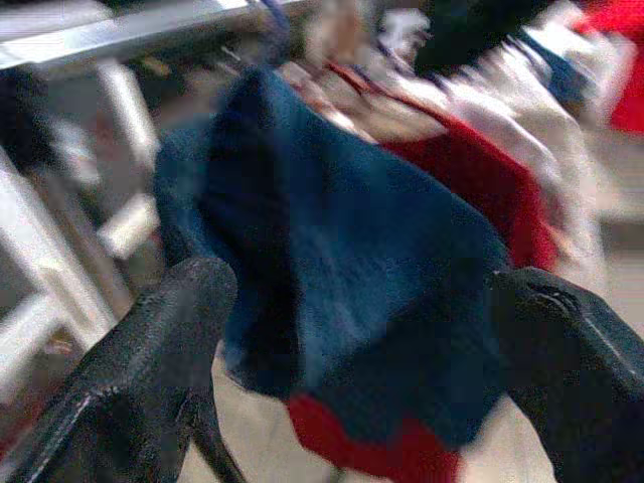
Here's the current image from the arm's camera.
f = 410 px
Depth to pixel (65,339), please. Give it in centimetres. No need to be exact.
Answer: That's 76cm.
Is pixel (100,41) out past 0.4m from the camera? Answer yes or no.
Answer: no
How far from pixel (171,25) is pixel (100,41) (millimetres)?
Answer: Around 41mm.
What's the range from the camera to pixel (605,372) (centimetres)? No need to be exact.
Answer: 6cm from the camera.
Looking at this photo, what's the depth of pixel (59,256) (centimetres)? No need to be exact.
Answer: Depth: 71cm.
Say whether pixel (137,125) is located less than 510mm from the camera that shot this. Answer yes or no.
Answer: no
